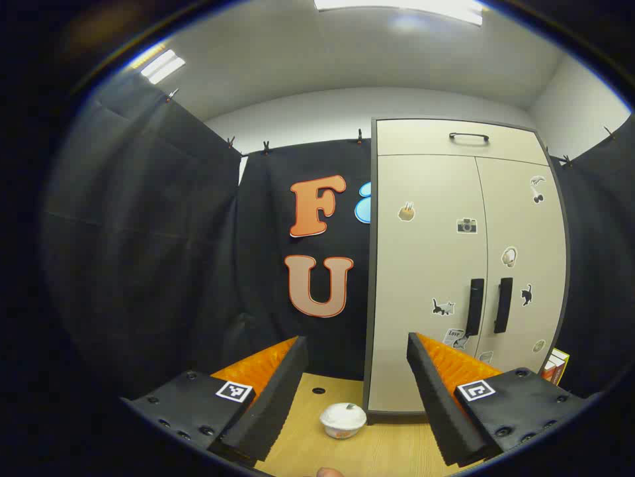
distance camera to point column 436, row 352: 99 mm.
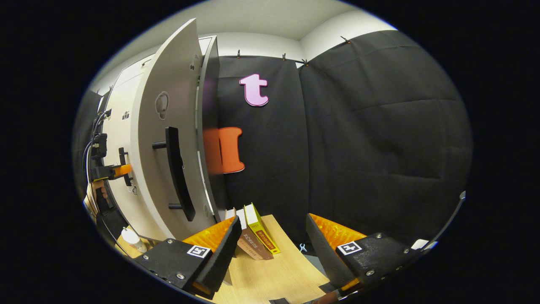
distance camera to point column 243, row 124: 1070 mm.
